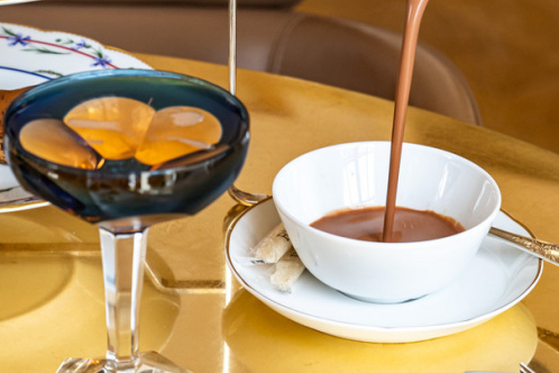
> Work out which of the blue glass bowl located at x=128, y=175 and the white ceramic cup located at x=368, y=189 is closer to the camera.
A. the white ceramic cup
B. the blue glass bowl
B
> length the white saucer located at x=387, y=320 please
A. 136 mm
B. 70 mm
A
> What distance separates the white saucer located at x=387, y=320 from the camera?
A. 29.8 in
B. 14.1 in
A
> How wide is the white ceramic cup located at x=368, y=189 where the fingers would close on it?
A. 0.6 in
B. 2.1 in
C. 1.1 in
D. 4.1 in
D
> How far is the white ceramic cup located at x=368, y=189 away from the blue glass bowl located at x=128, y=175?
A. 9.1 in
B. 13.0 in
A
